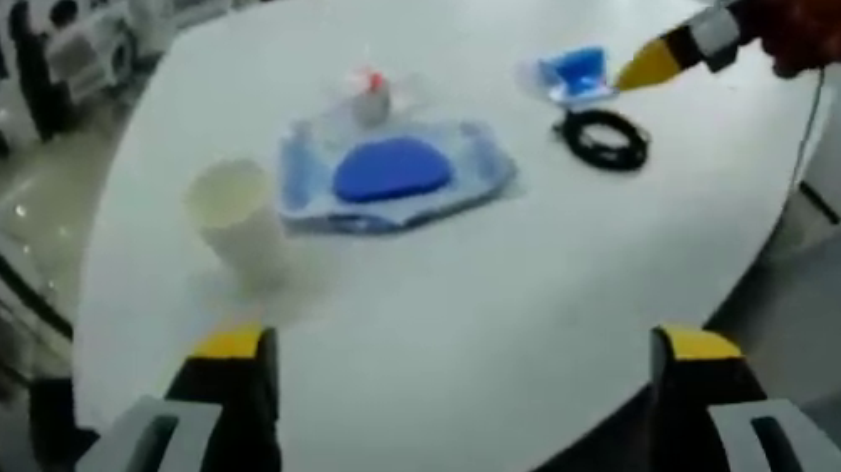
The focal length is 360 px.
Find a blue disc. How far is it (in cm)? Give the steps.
Location: (394, 169)
Endpoints: (333, 178), (447, 159)
Size in pixels = √((447 − 333)² + (178 − 159)²) = 116 px
Actual size ≈ 10.8 cm
Depth = focal length × actual size / size in pixels = 360 × 10.8 / 116 = 33.5 cm
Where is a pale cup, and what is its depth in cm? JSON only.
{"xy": [237, 221], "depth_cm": 18.2}
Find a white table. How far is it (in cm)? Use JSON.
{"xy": [463, 278], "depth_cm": 25.9}
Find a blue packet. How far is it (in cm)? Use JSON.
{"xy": [570, 72], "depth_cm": 46.8}
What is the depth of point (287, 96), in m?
0.44
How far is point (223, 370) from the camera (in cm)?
7.1
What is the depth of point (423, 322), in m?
0.23
